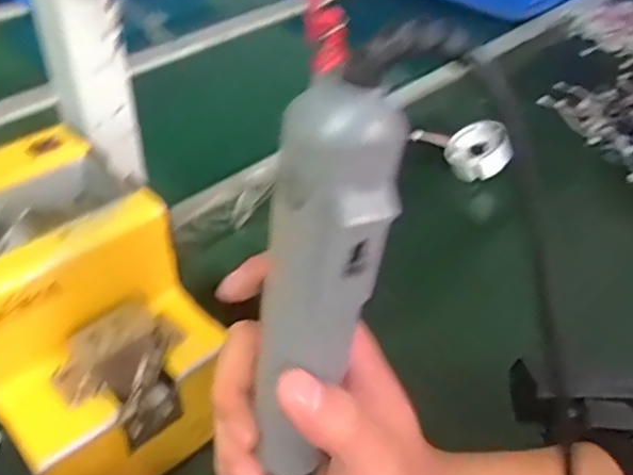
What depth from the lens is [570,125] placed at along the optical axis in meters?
0.712

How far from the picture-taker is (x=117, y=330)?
328 millimetres

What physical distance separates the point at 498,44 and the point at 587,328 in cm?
44.5

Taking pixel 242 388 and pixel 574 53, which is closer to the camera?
pixel 242 388

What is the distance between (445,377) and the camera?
63.1cm

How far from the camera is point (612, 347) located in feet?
1.955

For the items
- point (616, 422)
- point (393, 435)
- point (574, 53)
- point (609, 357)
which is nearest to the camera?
point (393, 435)

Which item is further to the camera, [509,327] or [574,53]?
[574,53]

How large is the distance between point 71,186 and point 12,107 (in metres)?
0.422

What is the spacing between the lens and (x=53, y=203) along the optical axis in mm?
375

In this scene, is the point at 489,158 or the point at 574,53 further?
the point at 574,53

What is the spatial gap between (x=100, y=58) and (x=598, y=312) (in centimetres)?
48.7

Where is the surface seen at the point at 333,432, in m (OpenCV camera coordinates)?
(0.005, 0.067, 0.217)

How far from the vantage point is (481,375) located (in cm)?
62.9

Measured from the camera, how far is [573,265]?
2.032 feet

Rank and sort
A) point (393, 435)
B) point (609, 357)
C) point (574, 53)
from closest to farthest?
1. point (393, 435)
2. point (609, 357)
3. point (574, 53)

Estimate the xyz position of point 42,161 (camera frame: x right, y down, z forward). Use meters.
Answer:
(-0.170, -0.047, 0.378)

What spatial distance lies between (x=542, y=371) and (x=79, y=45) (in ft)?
1.608

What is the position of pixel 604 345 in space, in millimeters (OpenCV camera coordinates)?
(261, 99, 598)

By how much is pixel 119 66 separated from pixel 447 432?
1.448 feet

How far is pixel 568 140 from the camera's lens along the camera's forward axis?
679 mm

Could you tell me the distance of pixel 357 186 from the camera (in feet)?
0.580

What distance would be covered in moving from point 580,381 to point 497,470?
0.355m
